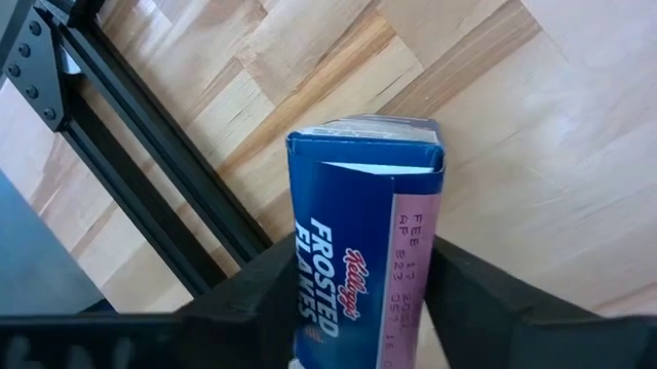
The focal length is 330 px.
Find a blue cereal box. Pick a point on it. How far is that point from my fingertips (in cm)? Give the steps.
Where the fingertips would meet: pixel (362, 245), depth ≈ 11.0 cm
Blue cereal box: pixel (365, 159), depth ≈ 8.1 cm
Ahead = object depth - fingertip depth = 8.1 - 11.0 = -2.9 cm
Right of the fingertips ≈ -0.2 cm
Down from the fingertips ≈ -2.6 cm
Distance = sqrt(ahead^2 + right^2 + down^2) = sqrt((-2.9)^2 + (-0.2)^2 + (-2.6)^2) = 3.9 cm
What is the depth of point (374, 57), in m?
0.19
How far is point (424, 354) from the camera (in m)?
0.23
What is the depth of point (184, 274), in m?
0.26
